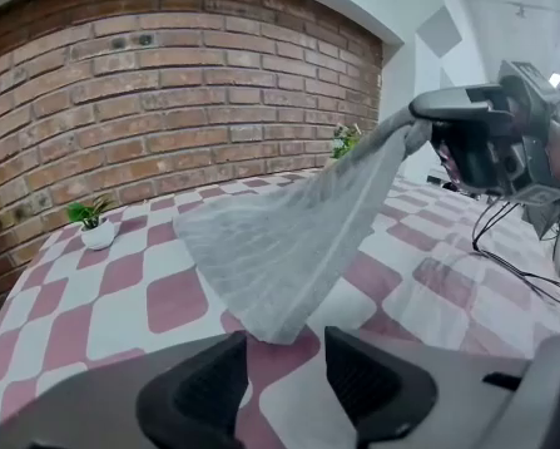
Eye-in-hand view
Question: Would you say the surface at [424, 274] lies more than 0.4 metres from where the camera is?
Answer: No

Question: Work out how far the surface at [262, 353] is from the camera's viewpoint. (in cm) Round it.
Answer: Roughly 13 centimetres

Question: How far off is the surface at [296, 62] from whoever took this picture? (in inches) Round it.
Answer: Roughly 22 inches

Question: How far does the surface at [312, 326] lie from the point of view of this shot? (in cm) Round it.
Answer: Roughly 15 centimetres

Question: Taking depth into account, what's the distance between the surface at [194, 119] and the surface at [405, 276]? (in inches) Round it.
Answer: Roughly 24 inches

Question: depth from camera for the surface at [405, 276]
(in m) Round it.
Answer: Roughly 0.20 metres

